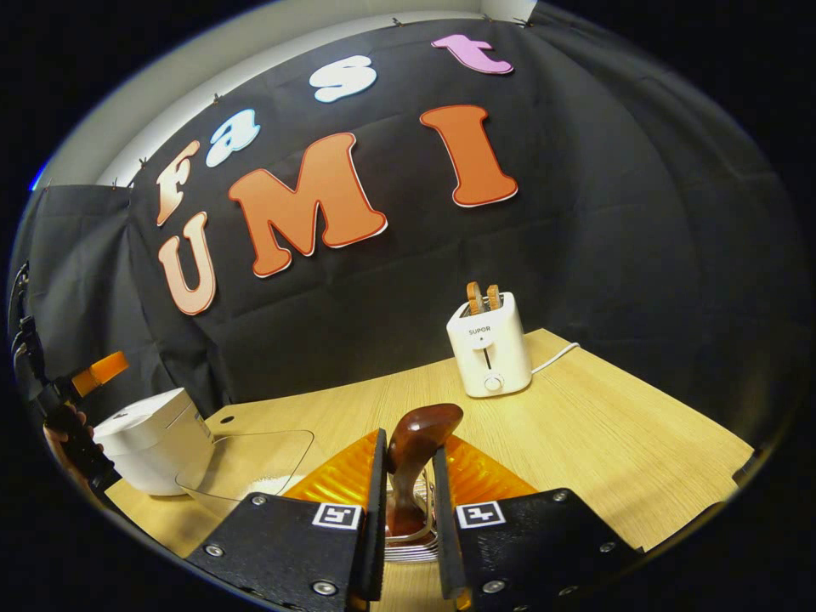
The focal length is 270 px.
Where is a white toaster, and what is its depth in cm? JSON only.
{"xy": [490, 344], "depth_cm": 39.9}
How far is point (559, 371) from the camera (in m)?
0.424
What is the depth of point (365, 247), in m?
0.568
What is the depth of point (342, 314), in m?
0.616
